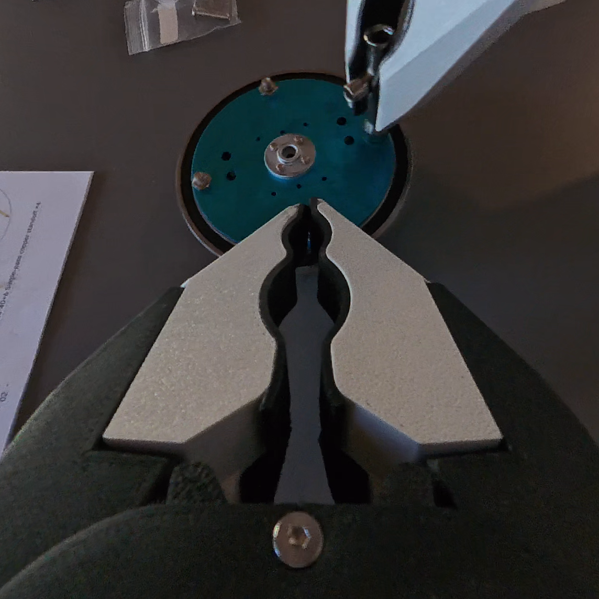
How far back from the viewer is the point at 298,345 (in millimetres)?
169

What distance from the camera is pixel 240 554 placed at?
54 millimetres

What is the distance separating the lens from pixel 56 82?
224 millimetres

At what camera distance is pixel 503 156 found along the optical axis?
0.176 m

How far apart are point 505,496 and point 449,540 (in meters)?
0.013

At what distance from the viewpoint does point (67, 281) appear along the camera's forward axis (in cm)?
19.0

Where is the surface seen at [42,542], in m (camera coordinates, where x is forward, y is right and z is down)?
(0.059, -0.032, 0.030)

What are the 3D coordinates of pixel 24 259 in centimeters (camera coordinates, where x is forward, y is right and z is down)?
(19.5, -12.5, -2.1)

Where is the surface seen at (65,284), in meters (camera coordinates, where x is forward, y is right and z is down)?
(0.190, -0.103, -0.010)

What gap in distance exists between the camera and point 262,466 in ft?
0.521

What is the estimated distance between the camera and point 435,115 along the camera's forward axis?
0.610 feet

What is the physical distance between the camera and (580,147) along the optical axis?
172mm

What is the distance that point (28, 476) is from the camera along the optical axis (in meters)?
0.066
